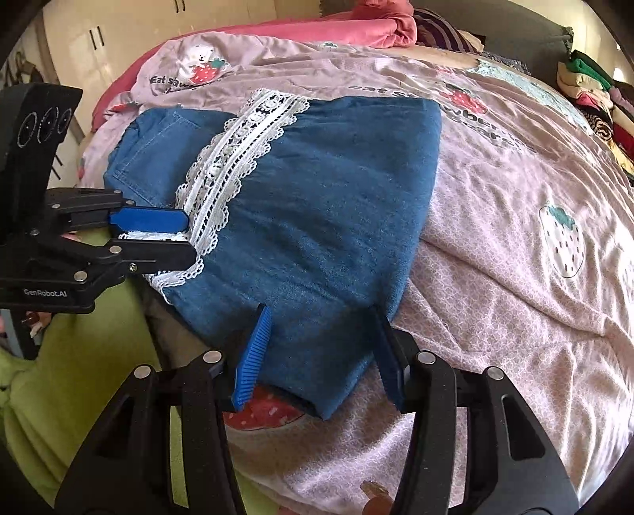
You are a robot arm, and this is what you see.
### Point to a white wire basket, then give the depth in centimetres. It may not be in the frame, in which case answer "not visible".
not visible

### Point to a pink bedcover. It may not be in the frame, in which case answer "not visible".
(515,198)

